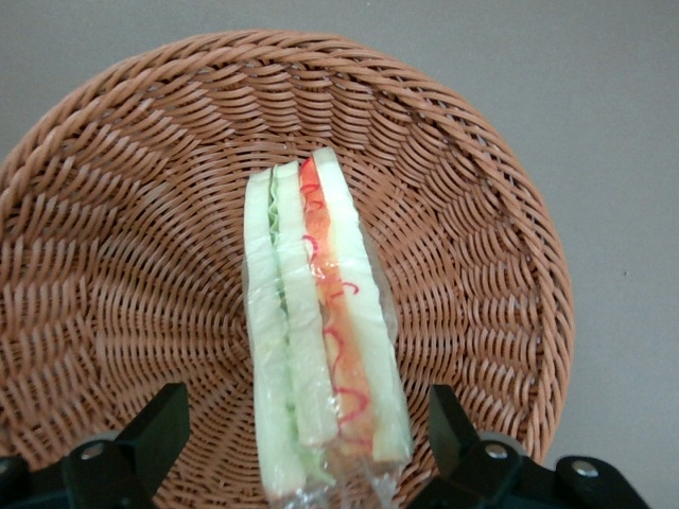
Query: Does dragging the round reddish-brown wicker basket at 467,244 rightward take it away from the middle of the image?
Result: yes
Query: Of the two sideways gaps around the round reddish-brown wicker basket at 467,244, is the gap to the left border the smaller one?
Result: no
